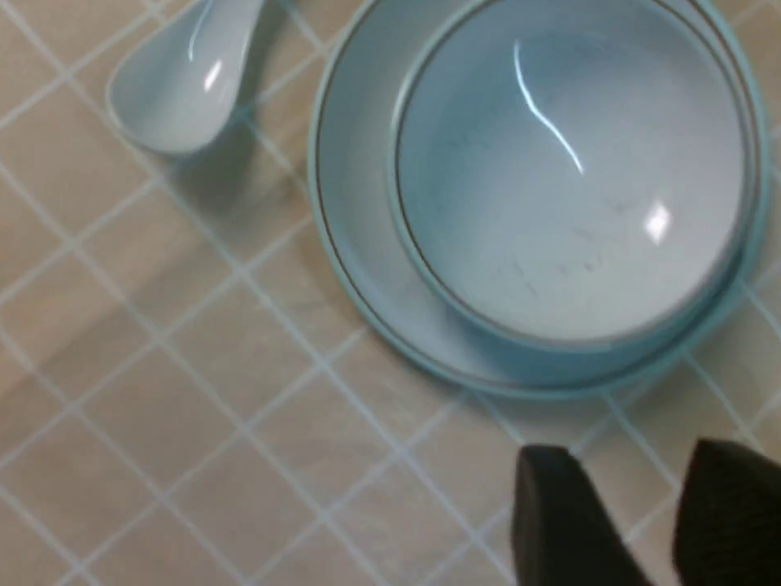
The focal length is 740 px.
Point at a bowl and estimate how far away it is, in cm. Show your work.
Location: (572, 198)
Edges: (390, 176), (748, 176)
Size in the image = 748 - 390 = 358 px
Real size ≈ 14.0 cm
Depth = focal length · real size / size in the image = 740 · 14.0 / 358 = 28.9 cm
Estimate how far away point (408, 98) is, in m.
0.273
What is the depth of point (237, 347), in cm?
27.7
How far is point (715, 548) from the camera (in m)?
0.105
